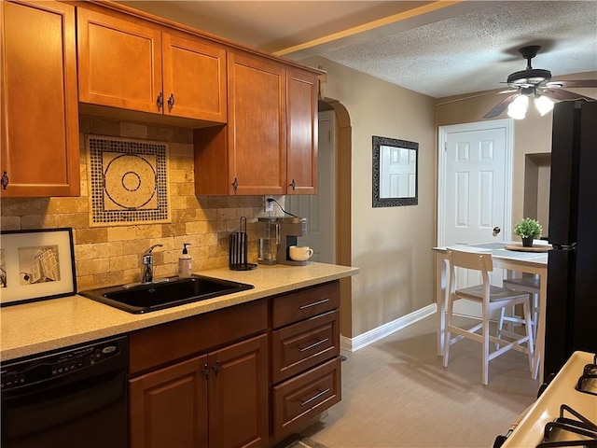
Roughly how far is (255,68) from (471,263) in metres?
2.02

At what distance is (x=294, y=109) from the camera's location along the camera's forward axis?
278cm

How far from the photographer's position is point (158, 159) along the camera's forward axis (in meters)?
2.47

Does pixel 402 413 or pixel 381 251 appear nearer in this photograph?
pixel 402 413

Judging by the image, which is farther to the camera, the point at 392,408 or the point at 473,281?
the point at 473,281

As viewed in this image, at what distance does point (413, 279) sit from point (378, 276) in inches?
28.3

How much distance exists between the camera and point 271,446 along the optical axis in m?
2.46

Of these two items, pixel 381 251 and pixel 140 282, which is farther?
pixel 381 251

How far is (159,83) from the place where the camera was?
2092mm

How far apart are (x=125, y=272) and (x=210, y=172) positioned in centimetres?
70

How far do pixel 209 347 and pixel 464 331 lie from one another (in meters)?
2.24

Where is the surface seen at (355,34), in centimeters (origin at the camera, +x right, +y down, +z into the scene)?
(33, -108, 259)

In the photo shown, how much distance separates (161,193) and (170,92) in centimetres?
59

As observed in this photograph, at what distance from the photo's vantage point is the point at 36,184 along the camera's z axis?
1.74 meters

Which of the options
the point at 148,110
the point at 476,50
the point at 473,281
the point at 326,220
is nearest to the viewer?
the point at 148,110

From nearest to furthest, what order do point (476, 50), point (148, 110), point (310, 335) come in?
point (148, 110) → point (310, 335) → point (476, 50)

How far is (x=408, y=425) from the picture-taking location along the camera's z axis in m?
2.70

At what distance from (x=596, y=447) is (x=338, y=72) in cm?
328

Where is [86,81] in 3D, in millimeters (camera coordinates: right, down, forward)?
(-866, -581, 1854)

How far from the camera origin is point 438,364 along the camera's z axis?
3602 millimetres

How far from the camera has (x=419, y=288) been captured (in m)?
4.86

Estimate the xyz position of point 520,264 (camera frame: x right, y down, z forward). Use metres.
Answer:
(1.55, 0.28, 3.16)

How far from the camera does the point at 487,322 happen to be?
329cm
